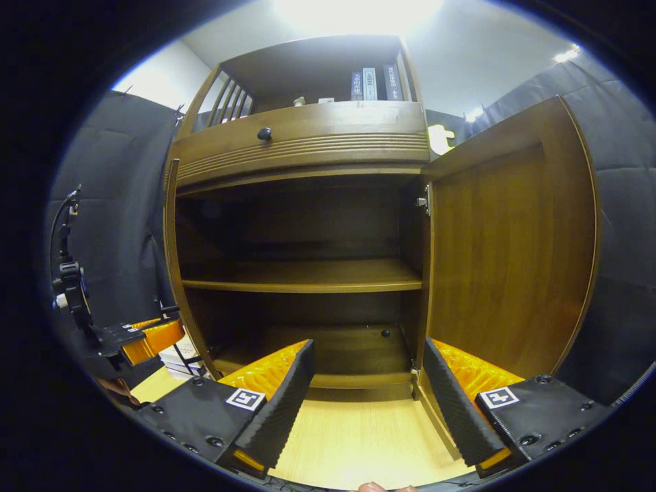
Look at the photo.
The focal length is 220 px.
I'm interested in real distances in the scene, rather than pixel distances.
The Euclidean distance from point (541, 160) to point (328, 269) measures 45.9 cm.
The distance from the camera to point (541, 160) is 8.6 cm.
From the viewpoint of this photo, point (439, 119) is 96.7 cm away.
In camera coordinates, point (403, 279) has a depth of 38.0 cm.
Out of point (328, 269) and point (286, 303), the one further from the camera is point (286, 303).
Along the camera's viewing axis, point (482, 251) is 18.2 cm out.
